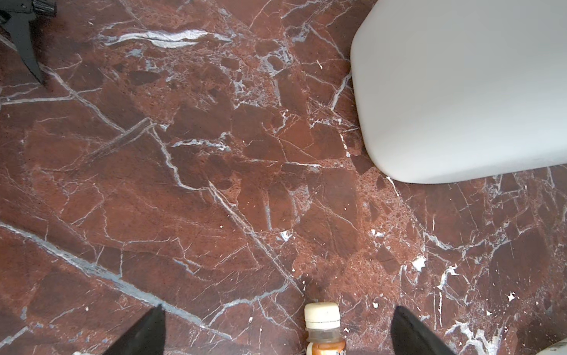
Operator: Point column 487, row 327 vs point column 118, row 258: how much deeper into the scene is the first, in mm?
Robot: Point column 487, row 327 sits 117 millimeters further back.
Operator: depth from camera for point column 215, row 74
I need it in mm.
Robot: Looks like 277 millimeters.
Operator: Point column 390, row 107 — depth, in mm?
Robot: It's about 261 millimeters away.
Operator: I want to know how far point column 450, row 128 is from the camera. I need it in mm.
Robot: It's 208 millimeters away.
